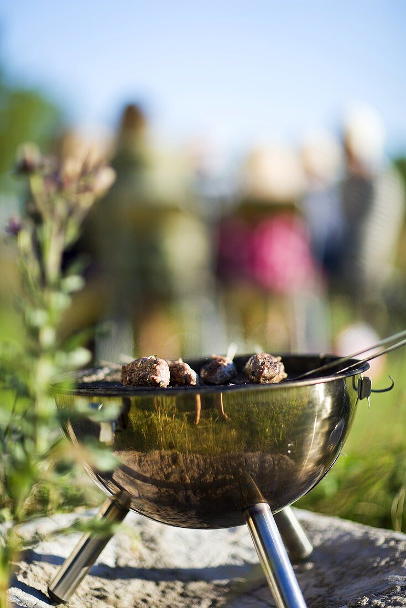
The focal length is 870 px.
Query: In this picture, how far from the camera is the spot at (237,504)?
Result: 87.0 cm
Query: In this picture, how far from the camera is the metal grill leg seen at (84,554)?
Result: 95.7 cm
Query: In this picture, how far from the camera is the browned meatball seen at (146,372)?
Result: 89.7 cm
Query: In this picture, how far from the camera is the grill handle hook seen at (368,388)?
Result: 88.8 cm
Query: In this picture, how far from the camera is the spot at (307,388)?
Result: 84.4 cm
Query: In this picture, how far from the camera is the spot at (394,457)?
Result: 128.4 cm
